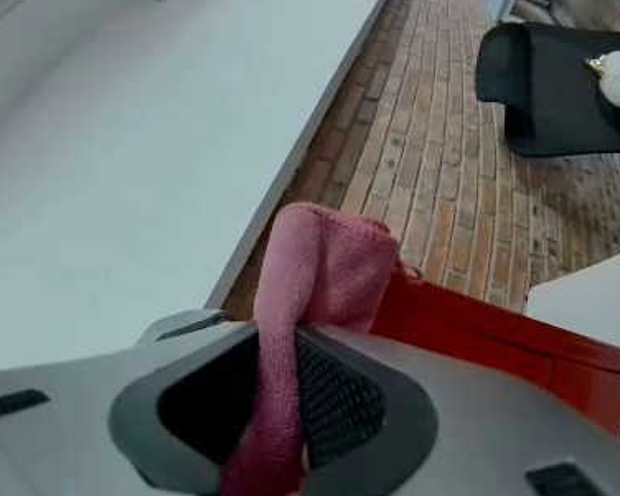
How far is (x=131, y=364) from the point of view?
0.063 metres

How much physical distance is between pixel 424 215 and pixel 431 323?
533 mm

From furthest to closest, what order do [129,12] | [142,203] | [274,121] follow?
[129,12] → [274,121] → [142,203]

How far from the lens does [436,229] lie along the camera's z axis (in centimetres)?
61.7

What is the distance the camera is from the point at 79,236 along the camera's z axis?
1.547 feet

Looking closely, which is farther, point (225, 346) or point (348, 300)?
point (348, 300)

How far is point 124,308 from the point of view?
0.425 metres

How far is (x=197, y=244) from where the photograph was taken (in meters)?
0.464

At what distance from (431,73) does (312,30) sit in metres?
0.503

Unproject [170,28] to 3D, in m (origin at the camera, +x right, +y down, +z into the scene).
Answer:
(-0.643, -1.016, 0.776)

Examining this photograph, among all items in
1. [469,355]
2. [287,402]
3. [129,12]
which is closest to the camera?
[287,402]

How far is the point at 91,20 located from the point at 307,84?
1777 mm

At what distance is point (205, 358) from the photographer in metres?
0.075

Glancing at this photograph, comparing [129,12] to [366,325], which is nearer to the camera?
[366,325]

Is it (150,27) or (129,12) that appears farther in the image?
(129,12)

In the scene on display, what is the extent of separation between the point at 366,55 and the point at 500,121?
23.17 inches

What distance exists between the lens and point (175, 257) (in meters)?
0.456

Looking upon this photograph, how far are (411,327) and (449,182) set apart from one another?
2.087 feet

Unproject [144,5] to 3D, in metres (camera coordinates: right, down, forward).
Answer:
(-1.091, -1.595, 0.957)

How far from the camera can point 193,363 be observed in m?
0.071

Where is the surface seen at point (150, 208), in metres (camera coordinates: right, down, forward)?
(-0.358, -0.080, 0.490)

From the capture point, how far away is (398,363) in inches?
3.08

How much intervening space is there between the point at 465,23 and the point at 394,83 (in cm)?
86.8
